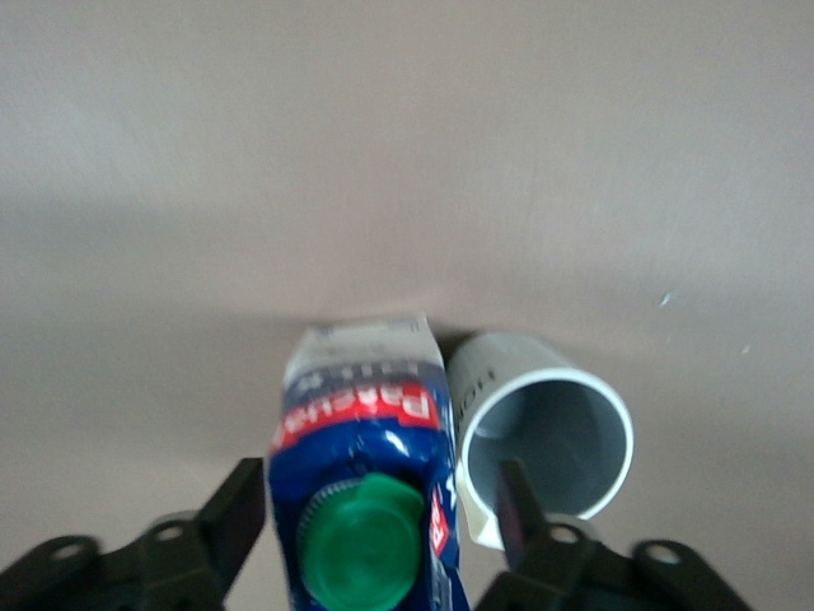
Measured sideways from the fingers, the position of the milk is 0.4 cm to the left.
